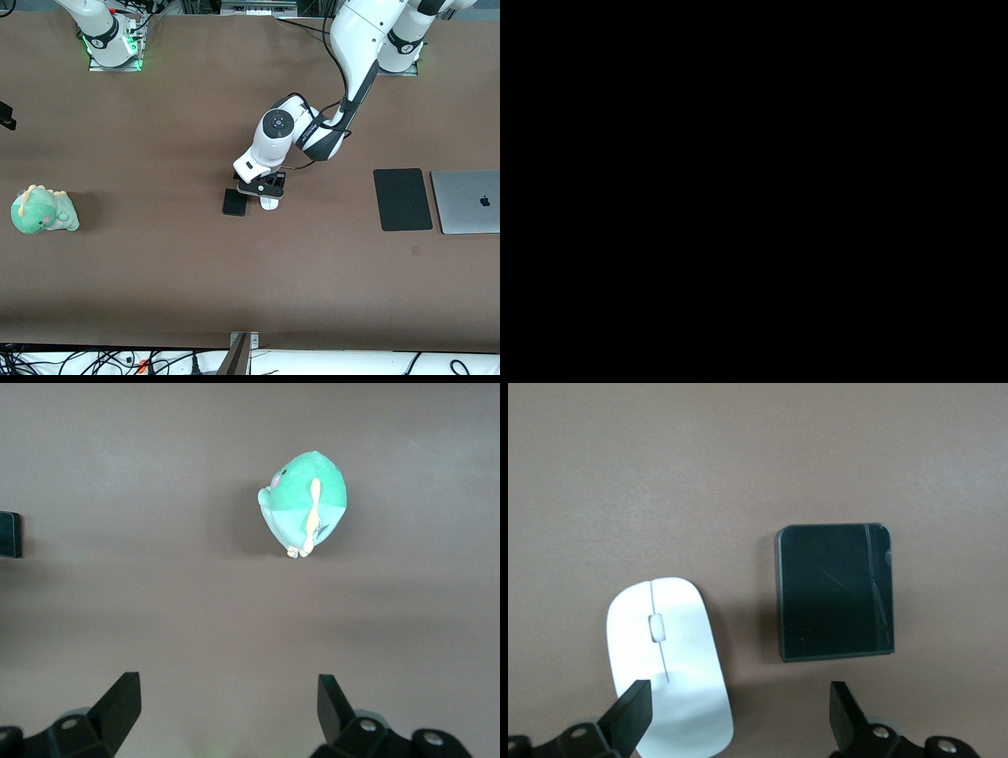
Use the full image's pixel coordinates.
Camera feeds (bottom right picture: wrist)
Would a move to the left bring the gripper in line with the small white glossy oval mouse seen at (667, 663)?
yes
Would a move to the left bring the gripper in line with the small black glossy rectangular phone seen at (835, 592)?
no
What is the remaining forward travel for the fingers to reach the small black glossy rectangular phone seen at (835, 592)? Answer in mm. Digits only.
27
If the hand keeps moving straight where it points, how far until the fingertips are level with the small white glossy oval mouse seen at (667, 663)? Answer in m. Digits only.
0.006
